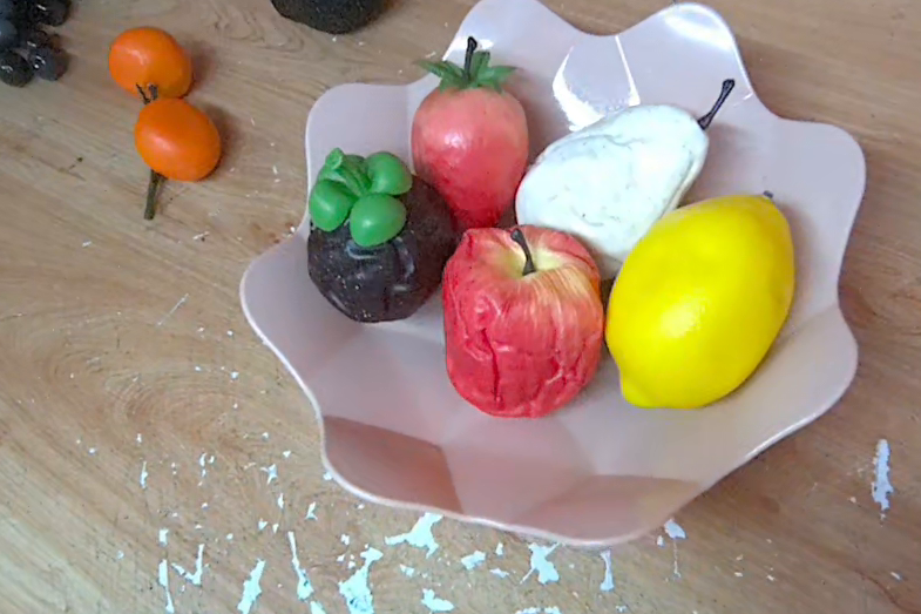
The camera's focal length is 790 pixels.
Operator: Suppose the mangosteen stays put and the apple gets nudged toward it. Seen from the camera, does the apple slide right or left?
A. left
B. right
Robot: A. left
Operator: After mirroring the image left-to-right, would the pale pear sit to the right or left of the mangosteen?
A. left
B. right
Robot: A. left
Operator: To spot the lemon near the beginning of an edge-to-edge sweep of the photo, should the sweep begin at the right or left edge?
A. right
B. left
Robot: A. right
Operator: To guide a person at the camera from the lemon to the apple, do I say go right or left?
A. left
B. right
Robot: A. left
